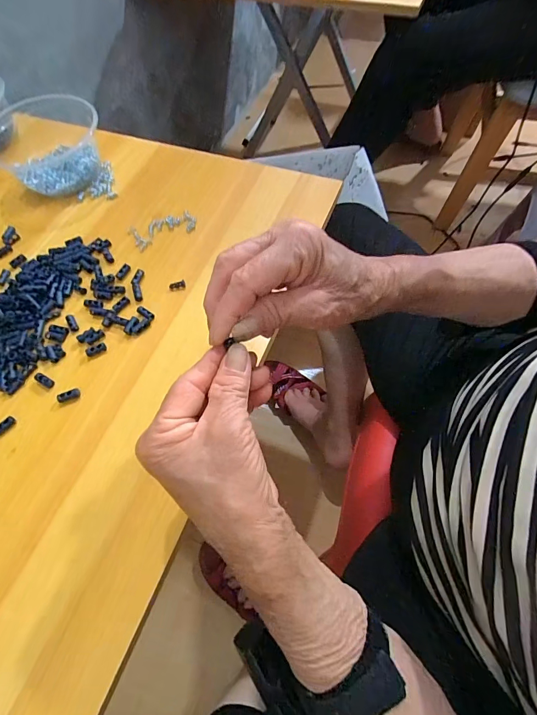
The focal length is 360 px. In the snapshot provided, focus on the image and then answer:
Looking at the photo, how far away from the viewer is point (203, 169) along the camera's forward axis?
46.2cm

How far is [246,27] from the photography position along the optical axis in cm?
117.5

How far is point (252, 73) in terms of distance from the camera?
1.29m

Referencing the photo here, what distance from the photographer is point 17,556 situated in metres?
0.27

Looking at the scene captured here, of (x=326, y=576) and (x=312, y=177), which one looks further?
(x=312, y=177)

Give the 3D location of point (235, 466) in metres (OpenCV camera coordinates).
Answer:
(-0.018, 0.059, 0.192)

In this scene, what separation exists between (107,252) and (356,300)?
0.983ft

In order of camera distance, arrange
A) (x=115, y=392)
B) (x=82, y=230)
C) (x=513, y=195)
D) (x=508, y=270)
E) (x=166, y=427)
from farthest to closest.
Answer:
1. (x=513, y=195)
2. (x=82, y=230)
3. (x=115, y=392)
4. (x=508, y=270)
5. (x=166, y=427)

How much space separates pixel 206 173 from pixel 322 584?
1.514ft

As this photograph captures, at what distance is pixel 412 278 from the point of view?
0.26 metres

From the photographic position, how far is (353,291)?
0.23 metres

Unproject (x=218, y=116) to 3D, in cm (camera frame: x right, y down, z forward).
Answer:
(-16.9, -81.3, 120.4)

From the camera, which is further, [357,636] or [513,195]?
[513,195]

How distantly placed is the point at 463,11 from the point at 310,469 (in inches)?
36.65

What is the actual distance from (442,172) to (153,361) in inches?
47.21

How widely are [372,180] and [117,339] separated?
639mm

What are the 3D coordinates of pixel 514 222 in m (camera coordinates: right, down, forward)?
(0.636, -0.349, 0.924)

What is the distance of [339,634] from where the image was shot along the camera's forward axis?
0.662 feet

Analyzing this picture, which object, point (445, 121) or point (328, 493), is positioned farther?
point (445, 121)

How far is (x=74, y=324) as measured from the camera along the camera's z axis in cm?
35.9

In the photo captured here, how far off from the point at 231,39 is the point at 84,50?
2.063 feet

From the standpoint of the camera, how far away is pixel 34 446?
311 mm

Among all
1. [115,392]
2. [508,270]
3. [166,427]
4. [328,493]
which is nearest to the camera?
[166,427]
